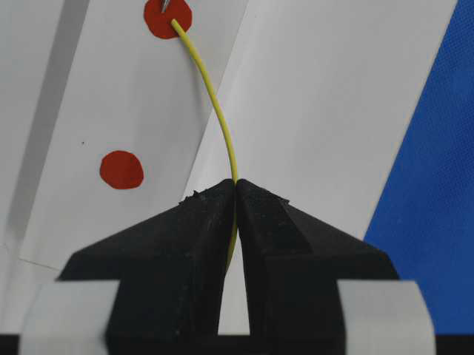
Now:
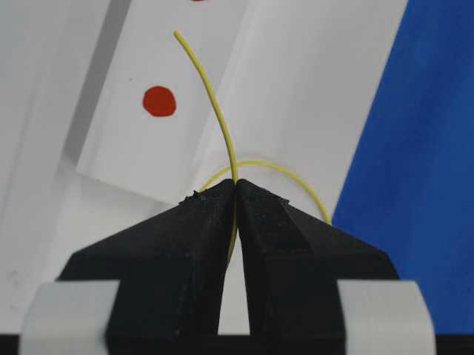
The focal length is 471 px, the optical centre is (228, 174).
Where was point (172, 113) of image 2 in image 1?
[138, 184]
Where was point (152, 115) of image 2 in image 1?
[113, 187]
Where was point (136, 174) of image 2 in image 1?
hidden
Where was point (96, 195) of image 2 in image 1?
[53, 273]
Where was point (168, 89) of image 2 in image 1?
[132, 155]
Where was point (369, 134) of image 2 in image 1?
[394, 187]
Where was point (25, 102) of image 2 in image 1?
out of view
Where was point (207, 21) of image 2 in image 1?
[180, 65]
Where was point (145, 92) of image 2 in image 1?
[103, 159]
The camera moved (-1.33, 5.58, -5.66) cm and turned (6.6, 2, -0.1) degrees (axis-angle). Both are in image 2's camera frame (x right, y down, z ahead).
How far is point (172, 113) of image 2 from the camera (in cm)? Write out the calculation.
Match in image 1: (138, 184)
Lens distortion: small
Corrected for the turn = (138, 184) rotated by (-6.6, -2, 0.1) degrees = (120, 239)
Disparity in y = 239 - 113 = 126 px
Pixels from centre = 239 - 174 = 65 px
Depth = (focal length × move down - pixels from centre × move ahead) / disparity = (471 × 5.58 - 65 × (-5.66)) / 126 = (2628.18 - (-367.9)) / 126 = 2996.08 / 126 = 23.8 cm
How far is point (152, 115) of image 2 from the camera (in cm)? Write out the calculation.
Match in image 1: (113, 187)
Lens distortion: small
Corrected for the turn = (113, 187) rotated by (-6.6, -2, 0.1) degrees = (94, 242)
Disparity in y = 242 - 115 = 127 px
Pixels from centre = 242 - 174 = 68 px
Depth = (focal length × move down - pixels from centre × move ahead) / disparity = (471 × 5.58 - 68 × (-5.66)) / 127 = (2628.18 - (-384.88)) / 127 = 3013.06 / 127 = 23.7 cm
